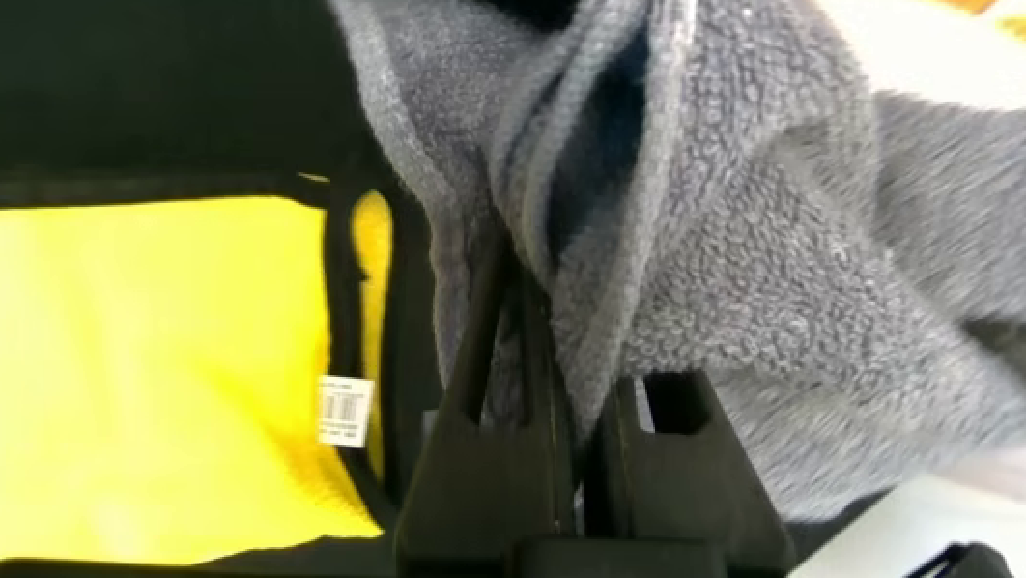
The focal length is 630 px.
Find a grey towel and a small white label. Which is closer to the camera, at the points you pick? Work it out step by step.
Grey towel: at (768, 219), depth ≈ 10.1 cm
Small white label: at (342, 391), depth ≈ 22.0 cm
Depths: 10.1 < 22.0
Closer to the camera: grey towel
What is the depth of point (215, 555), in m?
0.21
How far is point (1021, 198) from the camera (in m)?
0.12
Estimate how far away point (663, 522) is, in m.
0.08
